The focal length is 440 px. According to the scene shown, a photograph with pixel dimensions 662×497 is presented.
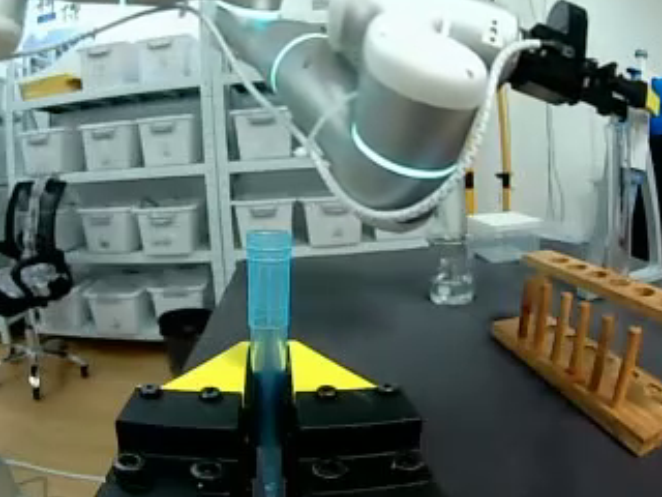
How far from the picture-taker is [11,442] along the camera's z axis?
1186mm

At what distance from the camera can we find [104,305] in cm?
198.1

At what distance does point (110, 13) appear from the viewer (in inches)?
86.39

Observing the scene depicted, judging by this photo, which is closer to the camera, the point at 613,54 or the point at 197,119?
the point at 197,119

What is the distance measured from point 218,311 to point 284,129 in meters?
1.512

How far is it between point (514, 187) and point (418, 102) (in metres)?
2.477

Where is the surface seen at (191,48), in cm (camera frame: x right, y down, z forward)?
(-66.3, -96.0, 187.3)

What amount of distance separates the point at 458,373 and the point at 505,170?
199.6 centimetres

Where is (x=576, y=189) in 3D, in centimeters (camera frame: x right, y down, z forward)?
(166.3, -33.3, 259.3)

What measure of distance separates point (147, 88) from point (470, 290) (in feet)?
6.155

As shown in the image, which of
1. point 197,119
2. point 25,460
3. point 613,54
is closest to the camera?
point 25,460

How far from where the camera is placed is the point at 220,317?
1.774ft

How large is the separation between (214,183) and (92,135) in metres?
0.677

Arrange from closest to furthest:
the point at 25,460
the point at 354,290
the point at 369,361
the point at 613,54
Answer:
1. the point at 369,361
2. the point at 354,290
3. the point at 25,460
4. the point at 613,54

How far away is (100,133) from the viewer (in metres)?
1.863

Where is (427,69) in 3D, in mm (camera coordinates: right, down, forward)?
(74, -129, 299)

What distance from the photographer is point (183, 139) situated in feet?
6.259

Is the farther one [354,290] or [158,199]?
[158,199]

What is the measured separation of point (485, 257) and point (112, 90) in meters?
1.894

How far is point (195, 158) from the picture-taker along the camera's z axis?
196.1 cm

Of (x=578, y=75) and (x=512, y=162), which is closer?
(x=578, y=75)

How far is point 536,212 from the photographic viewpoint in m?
2.576

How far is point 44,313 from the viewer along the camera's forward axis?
2.039m
